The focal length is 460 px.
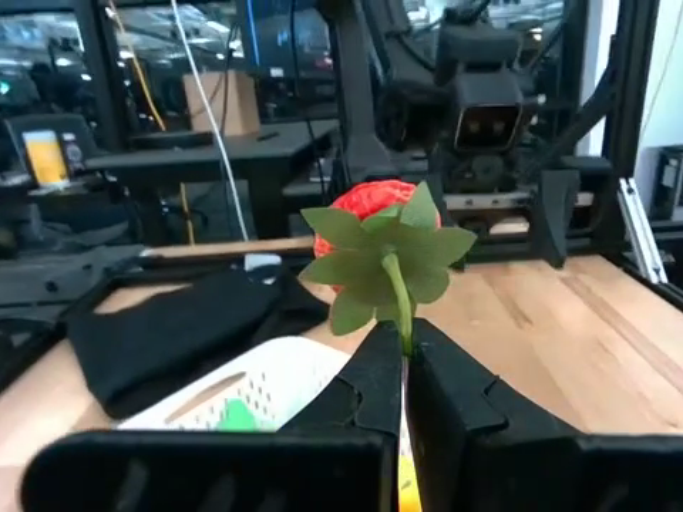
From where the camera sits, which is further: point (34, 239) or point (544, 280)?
point (34, 239)

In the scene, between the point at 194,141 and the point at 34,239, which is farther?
the point at 34,239

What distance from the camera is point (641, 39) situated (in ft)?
1.80

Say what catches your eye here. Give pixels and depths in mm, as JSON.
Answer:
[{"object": "leafy cap", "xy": [384, 263], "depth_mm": 104}, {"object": "red toy strawberry", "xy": [377, 202], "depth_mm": 107}]

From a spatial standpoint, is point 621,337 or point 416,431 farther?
point 621,337

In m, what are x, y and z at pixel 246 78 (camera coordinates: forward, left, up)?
(1.217, 0.246, 0.463)

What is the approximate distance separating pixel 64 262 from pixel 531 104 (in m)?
3.51

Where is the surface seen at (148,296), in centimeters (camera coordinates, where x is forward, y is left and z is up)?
(65.0, 26.8, -5.7)

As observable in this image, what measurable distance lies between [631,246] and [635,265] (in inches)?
1.47

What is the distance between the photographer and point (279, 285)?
0.58 metres

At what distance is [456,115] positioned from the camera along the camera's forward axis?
32.7 centimetres

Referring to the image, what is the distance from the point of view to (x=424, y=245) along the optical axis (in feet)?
0.35

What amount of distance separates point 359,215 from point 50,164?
2.22m

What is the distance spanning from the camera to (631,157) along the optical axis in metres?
0.60

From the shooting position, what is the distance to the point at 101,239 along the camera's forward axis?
3.11 meters

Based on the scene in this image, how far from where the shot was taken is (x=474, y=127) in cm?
32.7

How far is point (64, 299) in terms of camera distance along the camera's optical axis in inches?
107.27

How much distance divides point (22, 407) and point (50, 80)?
371.7 cm
